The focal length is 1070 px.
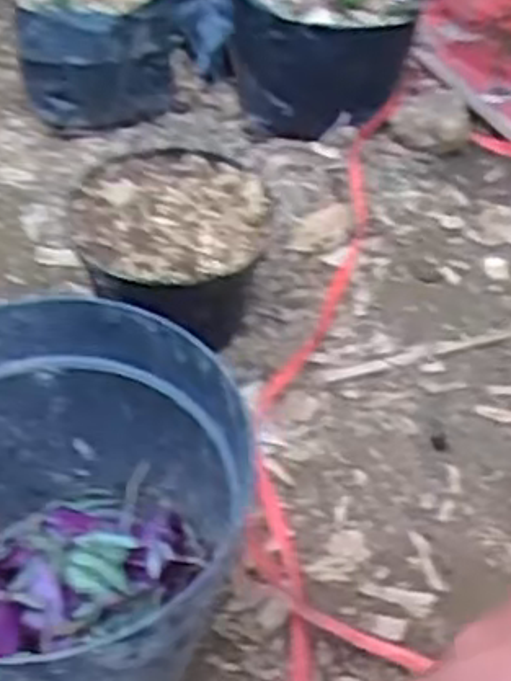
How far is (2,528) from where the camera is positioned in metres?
0.68

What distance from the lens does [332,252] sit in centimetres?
89.3

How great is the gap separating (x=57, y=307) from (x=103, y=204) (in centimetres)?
16.1

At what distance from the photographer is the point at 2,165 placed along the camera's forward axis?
37.75 inches

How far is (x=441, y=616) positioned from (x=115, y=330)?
259 mm

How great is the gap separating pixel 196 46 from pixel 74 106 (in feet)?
0.51

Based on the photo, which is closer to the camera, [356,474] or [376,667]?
[376,667]

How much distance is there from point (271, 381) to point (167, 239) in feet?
0.45

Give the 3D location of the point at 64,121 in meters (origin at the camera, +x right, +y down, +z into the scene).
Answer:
(-0.176, -0.202, 0.967)

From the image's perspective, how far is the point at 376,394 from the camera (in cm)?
79.0

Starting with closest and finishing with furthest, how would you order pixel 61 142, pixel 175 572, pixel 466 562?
pixel 175 572, pixel 466 562, pixel 61 142

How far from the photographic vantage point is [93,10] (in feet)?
3.03

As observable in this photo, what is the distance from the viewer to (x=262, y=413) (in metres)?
0.77

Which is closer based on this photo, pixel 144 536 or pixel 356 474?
pixel 144 536

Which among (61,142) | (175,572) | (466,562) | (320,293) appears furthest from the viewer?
(61,142)

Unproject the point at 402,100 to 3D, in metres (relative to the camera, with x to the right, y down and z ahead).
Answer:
(0.136, -0.222, 0.985)

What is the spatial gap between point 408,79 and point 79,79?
0.34 m

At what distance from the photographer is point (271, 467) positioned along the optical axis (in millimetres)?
743

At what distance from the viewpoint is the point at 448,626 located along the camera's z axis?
66.1cm

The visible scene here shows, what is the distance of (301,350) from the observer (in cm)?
81.5

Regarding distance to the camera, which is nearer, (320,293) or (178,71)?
(320,293)

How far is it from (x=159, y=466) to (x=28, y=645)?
0.12 meters

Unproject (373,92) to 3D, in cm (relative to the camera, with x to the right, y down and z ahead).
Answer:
(10.8, -22.8, 97.5)
